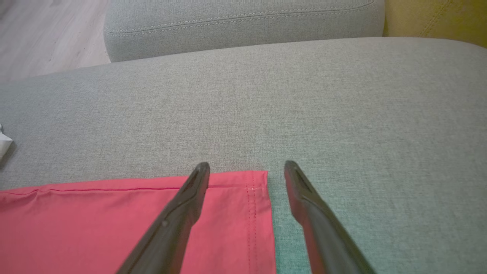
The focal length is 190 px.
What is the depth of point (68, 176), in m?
0.17
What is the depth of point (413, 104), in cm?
17.2
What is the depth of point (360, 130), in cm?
16.3
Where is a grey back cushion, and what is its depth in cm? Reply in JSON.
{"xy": [244, 26], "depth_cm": 31.7}
